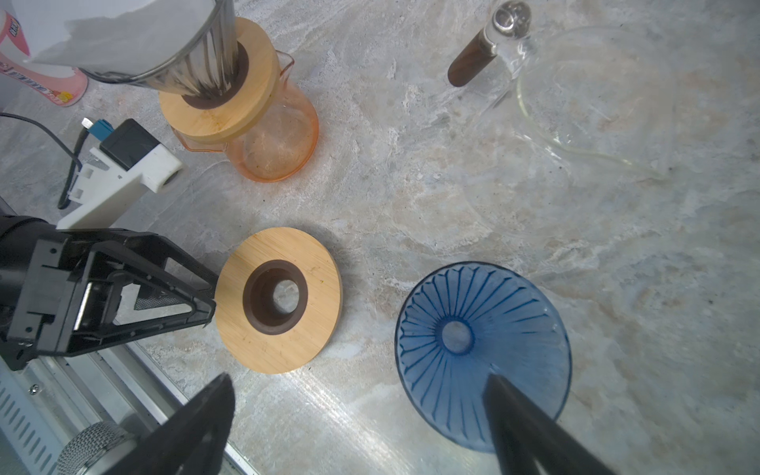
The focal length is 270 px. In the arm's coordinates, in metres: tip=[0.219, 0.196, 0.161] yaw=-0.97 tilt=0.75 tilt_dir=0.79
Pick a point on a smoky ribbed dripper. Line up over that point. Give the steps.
Smoky ribbed dripper: at (196, 62)
Going straight down, the gripper lands at: (385, 344)
Gap right in the image ≈ -0.093 m
Gap up in the image ≈ 0.156 m
Image right, in the arm's axes = (cos(yaw), sin(yaw)) = (cos(-0.97), sin(-0.97)) = (0.565, -0.825)
Image up, in the arm's axes = (-sin(yaw), cos(yaw)) = (0.825, 0.565)
Move = gap right × image right + gap up × image up = -0.093 × (0.565, -0.825) + 0.156 × (0.825, 0.565) = (0.076, 0.165) m
New position = tip + move = (0.219, 0.196) + (0.076, 0.165) = (0.295, 0.361) m
Distance to move = √(0.076² + 0.165²) = 0.182 m
Lined up already (within 0.02 m)? 0.182 ≥ 0.02, so no
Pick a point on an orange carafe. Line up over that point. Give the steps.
Orange carafe: at (280, 139)
Going straight down, the gripper lands at: (385, 344)
Gap right in the image ≈ -0.110 m
Gap up in the image ≈ 0.202 m
Image right, in the arm's axes = (cos(yaw), sin(yaw)) = (cos(-0.97), sin(-0.97)) = (0.565, -0.825)
Image up, in the arm's axes = (-sin(yaw), cos(yaw)) = (0.825, 0.565)
Move = gap right × image right + gap up × image up = -0.110 × (0.565, -0.825) + 0.202 × (0.825, 0.565) = (0.104, 0.205) m
New position = tip + move = (0.219, 0.196) + (0.104, 0.205) = (0.323, 0.401) m
Distance to move = √(0.104² + 0.205²) = 0.230 m
Lined up already (within 0.02 m)? 0.230 ≥ 0.02, so no
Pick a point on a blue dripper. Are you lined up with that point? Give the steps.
Blue dripper: at (513, 313)
Going straight down, the gripper lands at: (385, 344)
Gap right in the image ≈ 0.088 m
Gap up in the image ≈ 0.024 m
Image right, in the arm's axes = (cos(yaw), sin(yaw)) = (cos(-0.97), sin(-0.97)) = (0.565, -0.825)
Image up, in the arm's axes = (-sin(yaw), cos(yaw)) = (0.825, 0.565)
Move = gap right × image right + gap up × image up = 0.088 × (0.565, -0.825) + 0.024 × (0.825, 0.565) = (0.070, -0.059) m
New position = tip + move = (0.219, 0.196) + (0.070, -0.059) = (0.289, 0.137) m
Distance to move = √(0.070² + (-0.059)²) = 0.092 m
Lined up (within 0.02 m)? 0.092 ≥ 0.02, so no
